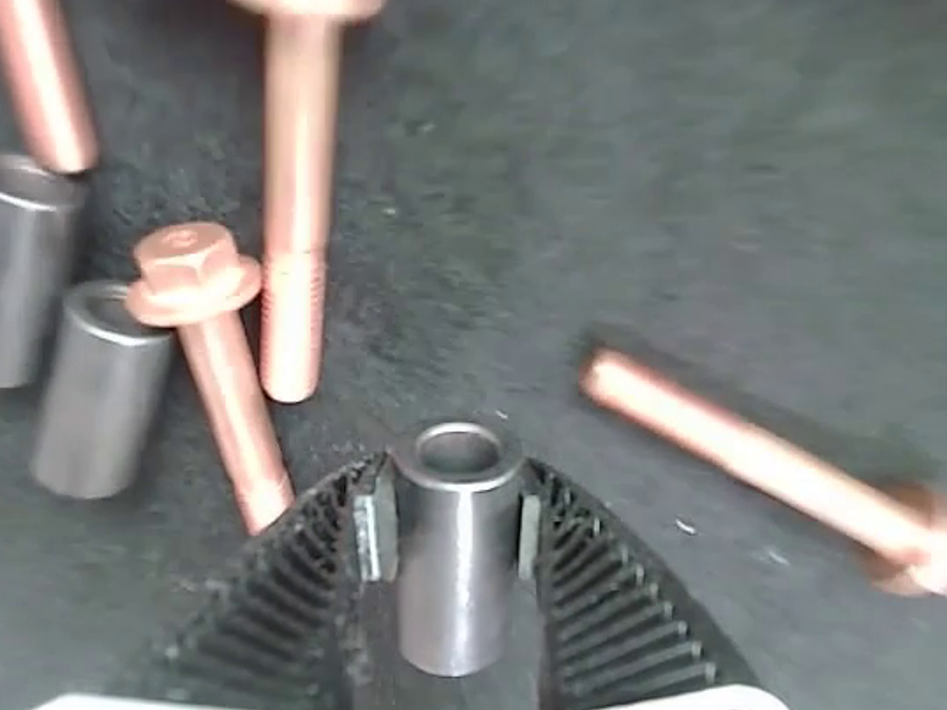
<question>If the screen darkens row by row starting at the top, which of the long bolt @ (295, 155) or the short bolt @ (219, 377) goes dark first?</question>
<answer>the long bolt</answer>
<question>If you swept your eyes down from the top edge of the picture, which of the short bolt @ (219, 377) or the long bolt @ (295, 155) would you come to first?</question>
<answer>the long bolt</answer>
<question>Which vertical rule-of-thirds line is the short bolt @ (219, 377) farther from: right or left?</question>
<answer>right</answer>
